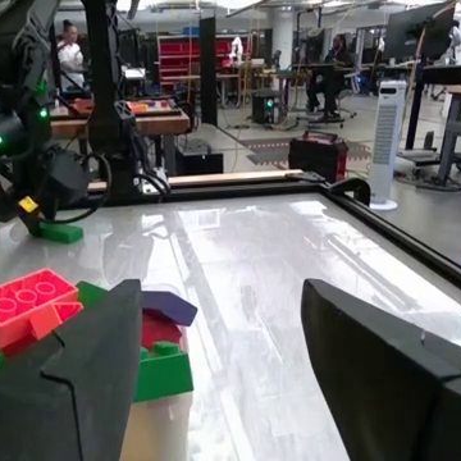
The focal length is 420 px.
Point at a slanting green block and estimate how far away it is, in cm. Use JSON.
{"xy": [60, 232], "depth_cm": 61.3}
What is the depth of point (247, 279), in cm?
48.9
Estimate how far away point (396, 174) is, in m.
3.614
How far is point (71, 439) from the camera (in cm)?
5.7
